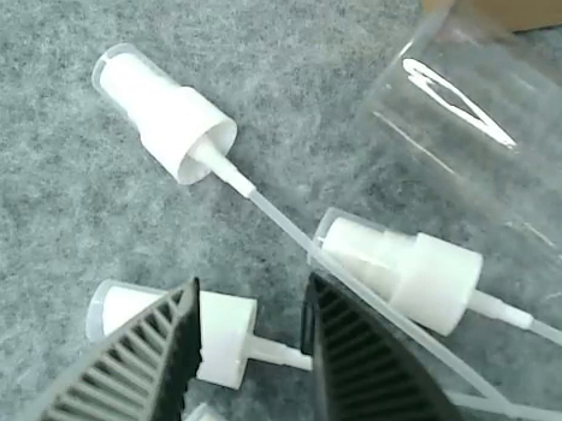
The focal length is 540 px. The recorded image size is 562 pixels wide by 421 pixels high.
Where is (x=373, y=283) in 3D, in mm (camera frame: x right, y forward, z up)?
(25, 145, -20)

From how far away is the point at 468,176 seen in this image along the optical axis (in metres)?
0.157

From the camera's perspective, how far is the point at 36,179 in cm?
18.3

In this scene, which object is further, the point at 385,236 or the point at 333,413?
the point at 385,236

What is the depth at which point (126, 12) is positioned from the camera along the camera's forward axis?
0.207 m

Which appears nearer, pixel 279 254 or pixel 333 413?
pixel 333 413

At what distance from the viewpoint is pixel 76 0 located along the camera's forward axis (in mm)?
211

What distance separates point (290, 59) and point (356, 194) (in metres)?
0.055

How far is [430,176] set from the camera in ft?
0.550

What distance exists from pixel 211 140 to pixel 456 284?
0.082 meters

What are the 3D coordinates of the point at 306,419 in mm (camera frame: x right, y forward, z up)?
(7, 150, -58)

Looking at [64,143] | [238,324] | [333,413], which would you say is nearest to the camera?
[333,413]

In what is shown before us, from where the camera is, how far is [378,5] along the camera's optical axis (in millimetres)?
200

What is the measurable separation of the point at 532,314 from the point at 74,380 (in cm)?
12.4

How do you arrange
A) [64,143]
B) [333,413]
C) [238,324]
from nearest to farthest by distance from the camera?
[333,413], [238,324], [64,143]

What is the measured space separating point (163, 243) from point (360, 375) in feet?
0.303

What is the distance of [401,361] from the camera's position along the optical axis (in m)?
0.102

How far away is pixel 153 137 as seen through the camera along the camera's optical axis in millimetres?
166

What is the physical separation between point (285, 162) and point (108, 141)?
62mm

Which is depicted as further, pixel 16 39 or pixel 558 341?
pixel 16 39

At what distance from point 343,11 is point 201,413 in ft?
0.473

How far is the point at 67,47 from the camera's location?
0.667 ft

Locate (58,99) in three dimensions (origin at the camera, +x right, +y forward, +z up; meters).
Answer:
(-0.080, 0.195, 0.040)
